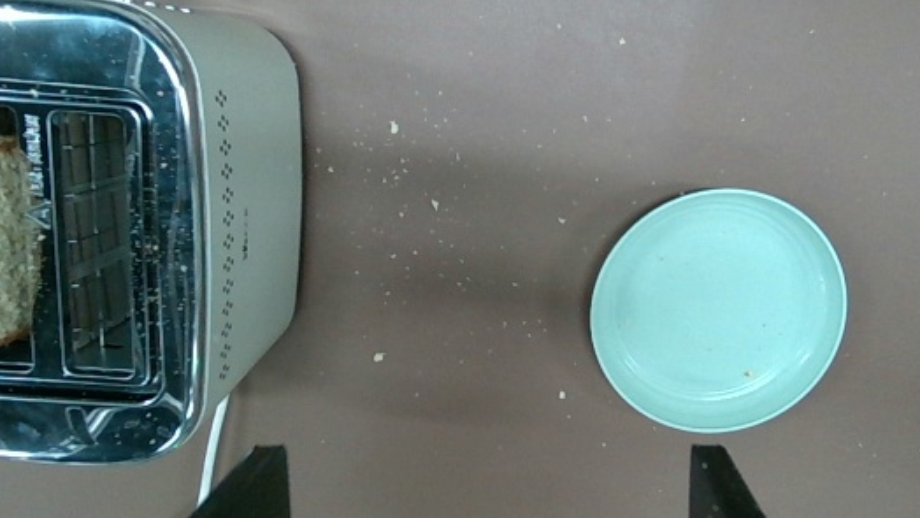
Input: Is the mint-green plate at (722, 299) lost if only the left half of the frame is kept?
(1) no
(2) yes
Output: 2
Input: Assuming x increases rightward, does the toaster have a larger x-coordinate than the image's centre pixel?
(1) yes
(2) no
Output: 2
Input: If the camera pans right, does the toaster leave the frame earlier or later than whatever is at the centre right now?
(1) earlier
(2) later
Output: 1
